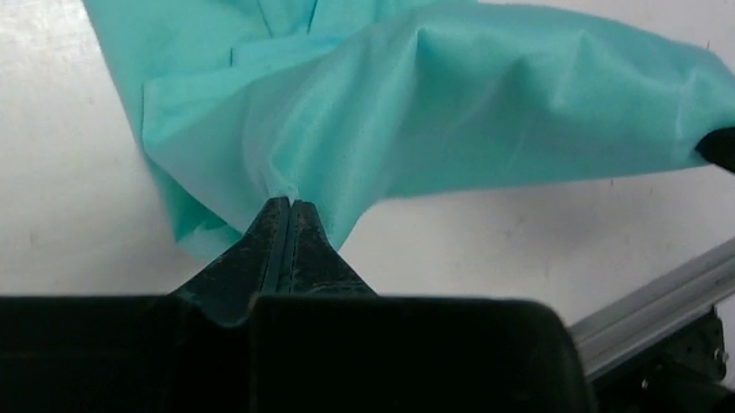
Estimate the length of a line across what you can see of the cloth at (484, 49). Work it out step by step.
Physical span ≈ 26.9 cm
Edge pixels: (103, 49), (696, 49)
Span in the image = 696 - 103 = 593 px
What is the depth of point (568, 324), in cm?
41.9
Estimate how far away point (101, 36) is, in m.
0.265
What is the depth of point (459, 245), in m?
0.369
